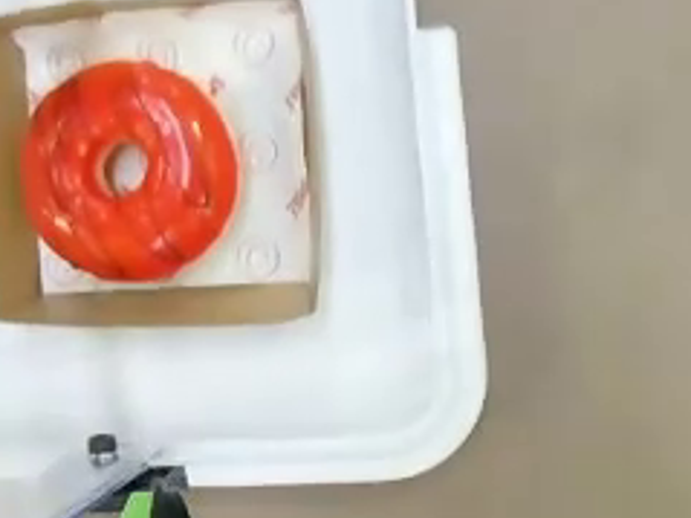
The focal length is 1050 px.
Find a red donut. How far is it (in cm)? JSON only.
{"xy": [137, 232], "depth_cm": 40.9}
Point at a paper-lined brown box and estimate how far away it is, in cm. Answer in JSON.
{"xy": [232, 44], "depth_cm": 43.4}
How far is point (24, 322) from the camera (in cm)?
42.3
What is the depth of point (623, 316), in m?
0.43
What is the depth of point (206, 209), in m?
0.41
